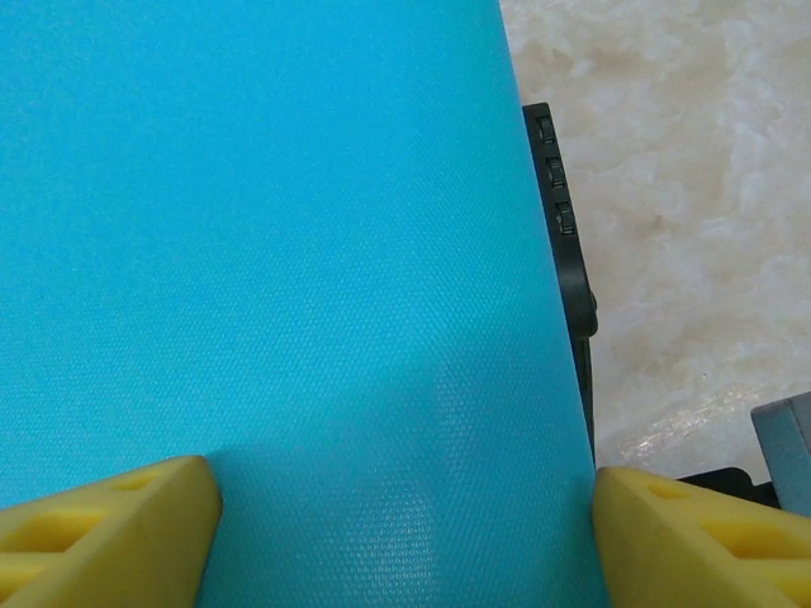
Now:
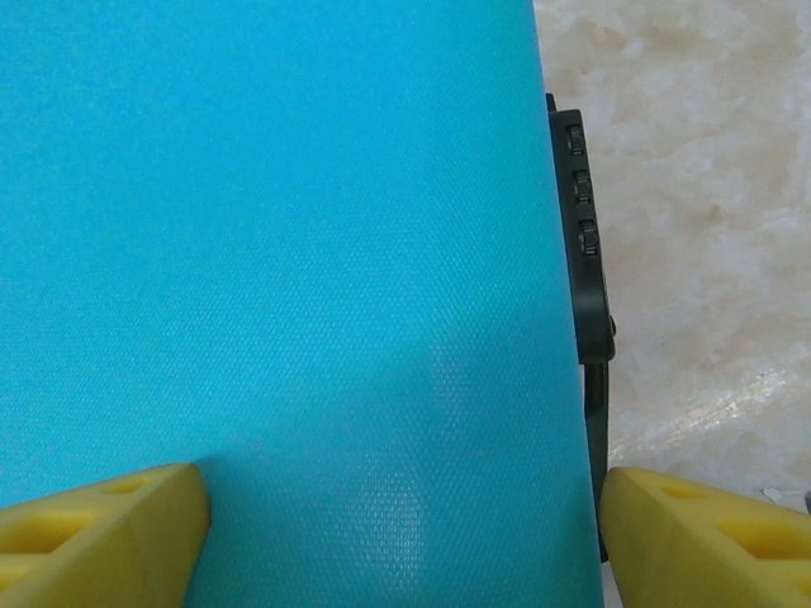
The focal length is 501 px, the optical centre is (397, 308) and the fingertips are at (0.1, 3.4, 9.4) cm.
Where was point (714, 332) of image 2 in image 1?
[659, 335]
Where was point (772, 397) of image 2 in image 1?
[715, 395]
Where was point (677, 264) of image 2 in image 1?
[624, 270]
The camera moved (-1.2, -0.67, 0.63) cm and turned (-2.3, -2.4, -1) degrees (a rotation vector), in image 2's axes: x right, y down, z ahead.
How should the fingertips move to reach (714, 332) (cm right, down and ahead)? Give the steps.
Same point in image 1: (659, 335)
Lens distortion: small
Corrected for the turn = (659, 335) rotated by (2.3, 2.4, 1) degrees = (686, 320)
Parallax in x = 686 - 714 = -28 px
Pixels from centre = 686 - 397 = 289 px
Depth = (focal length * move right - pixels from centre * move ahead) / parallax = (501 * (-1.2) - 289 * 0.63) / (-28) = (-601.2 - 182.07) / (-28) = -783.27 / (-28) = 28.0 cm
Right of the camera ≈ 18.0 cm
Down from the camera ≈ 1.4 cm
From the fingertips = (right, down, depth) - fingertips = (18.0, 1.4, 28.0) - (0.1, 3.4, 9.4) = (17.9, -2.0, 18.6) cm
Would closing now pinch that exact spot? no
